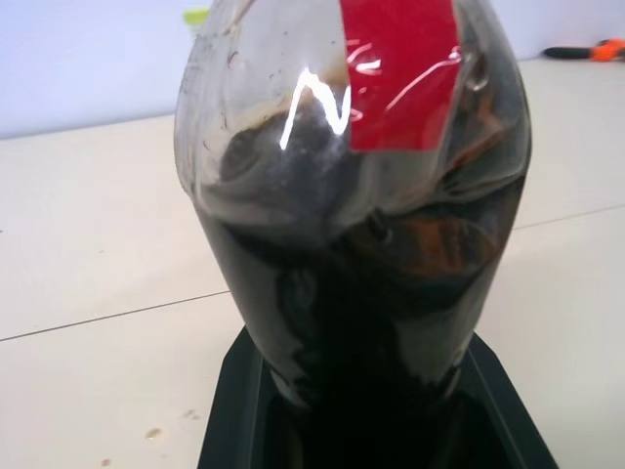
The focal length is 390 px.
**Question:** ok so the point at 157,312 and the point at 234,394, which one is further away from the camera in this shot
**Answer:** The point at 157,312.

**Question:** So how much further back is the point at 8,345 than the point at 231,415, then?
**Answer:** Approx. 11.6 centimetres.

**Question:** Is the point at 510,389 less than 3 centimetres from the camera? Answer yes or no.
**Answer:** No.

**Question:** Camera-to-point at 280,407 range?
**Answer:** Approx. 6.4 centimetres.

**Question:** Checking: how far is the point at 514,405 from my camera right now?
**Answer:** Approx. 6.4 centimetres.

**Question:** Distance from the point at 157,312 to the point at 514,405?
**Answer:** Approx. 16.2 centimetres.

